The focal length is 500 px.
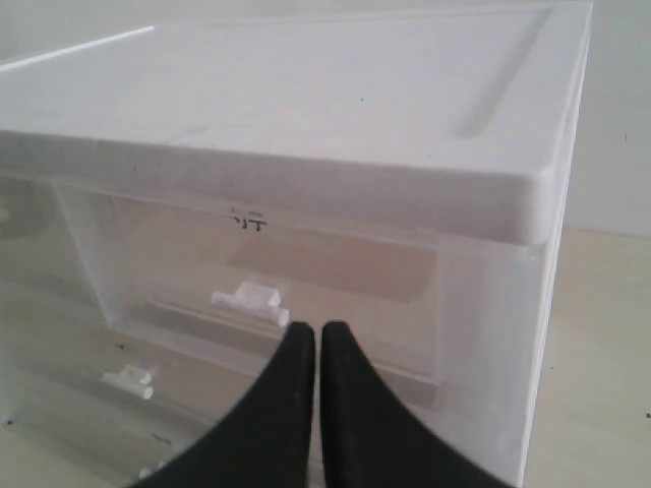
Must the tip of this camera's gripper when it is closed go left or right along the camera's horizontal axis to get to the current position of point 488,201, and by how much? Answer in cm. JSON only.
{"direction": "right", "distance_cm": 4.0}

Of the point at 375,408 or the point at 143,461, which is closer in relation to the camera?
the point at 375,408

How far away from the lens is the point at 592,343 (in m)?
0.386

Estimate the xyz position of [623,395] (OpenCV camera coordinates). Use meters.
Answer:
(0.202, 0.116, 0.342)

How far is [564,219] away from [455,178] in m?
0.462

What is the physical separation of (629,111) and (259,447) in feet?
1.626

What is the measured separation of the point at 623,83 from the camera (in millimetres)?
445

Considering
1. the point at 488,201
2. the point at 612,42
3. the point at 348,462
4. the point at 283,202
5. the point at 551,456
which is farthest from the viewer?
the point at 612,42

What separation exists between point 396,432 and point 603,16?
469 millimetres

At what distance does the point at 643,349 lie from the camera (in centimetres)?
37.6

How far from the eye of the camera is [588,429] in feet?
1.058

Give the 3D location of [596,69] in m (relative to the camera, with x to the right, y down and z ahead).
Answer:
(0.242, -0.137, 0.450)

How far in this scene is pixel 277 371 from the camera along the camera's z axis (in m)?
0.091

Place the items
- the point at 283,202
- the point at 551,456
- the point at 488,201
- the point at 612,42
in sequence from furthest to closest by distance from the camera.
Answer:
1. the point at 612,42
2. the point at 551,456
3. the point at 283,202
4. the point at 488,201

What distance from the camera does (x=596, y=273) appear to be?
0.460m

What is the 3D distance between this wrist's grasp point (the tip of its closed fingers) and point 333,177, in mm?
49

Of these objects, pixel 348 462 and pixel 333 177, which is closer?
pixel 348 462

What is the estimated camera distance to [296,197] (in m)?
0.148

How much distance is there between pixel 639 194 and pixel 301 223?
0.455 m

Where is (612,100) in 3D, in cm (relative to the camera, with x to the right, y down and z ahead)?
(26.0, -11.2, 45.5)

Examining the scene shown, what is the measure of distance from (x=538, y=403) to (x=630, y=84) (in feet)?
0.952

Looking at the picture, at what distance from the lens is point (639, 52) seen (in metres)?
0.429

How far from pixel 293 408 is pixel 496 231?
6.5 centimetres

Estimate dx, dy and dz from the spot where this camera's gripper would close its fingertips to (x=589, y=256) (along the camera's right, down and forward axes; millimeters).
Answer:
(255, -1, 365)

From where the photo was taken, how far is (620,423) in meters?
0.324

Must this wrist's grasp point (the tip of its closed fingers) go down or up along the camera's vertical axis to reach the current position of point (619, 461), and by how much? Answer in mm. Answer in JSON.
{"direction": "down", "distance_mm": 110}
